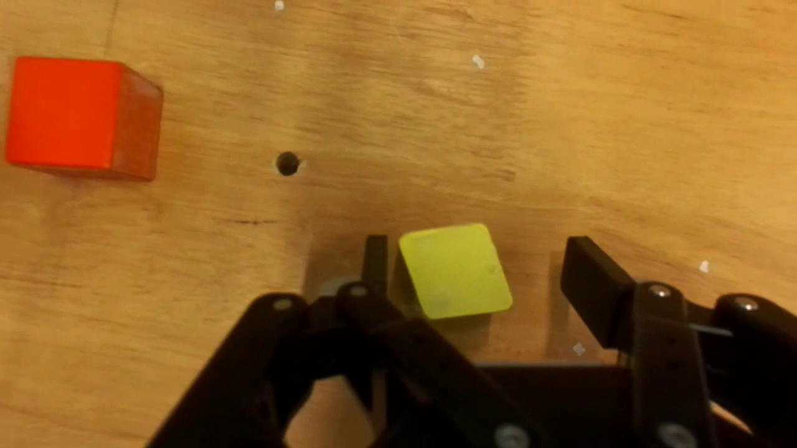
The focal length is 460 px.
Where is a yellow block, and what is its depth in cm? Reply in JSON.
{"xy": [456, 271], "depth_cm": 18.3}
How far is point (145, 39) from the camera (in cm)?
21.3
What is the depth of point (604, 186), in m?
0.205
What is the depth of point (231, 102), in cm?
21.0
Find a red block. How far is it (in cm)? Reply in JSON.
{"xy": [65, 116], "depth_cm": 17.2}
